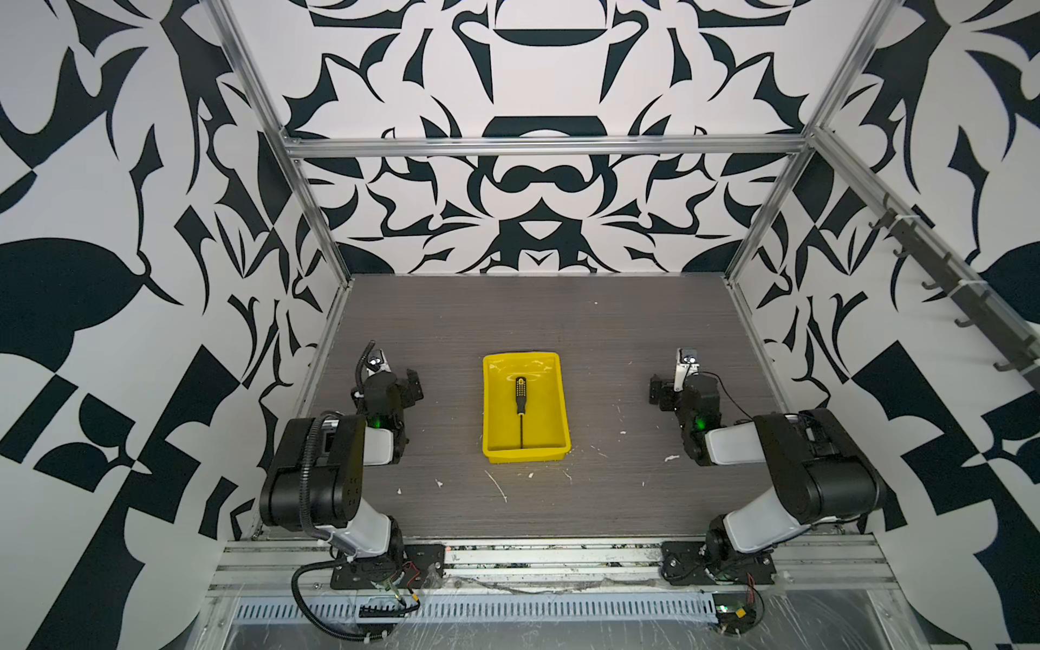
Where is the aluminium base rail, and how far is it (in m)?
(274, 570), 0.770 m
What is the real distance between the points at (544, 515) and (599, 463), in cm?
16.1
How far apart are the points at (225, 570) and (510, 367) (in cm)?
68.0
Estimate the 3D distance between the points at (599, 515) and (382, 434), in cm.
45.4
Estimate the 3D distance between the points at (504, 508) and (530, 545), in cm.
8.4
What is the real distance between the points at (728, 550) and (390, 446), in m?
0.573
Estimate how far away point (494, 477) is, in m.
0.860
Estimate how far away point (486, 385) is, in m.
0.916
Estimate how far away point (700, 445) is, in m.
0.718
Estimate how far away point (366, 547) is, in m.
0.605
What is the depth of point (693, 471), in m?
0.880
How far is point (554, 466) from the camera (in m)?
0.877
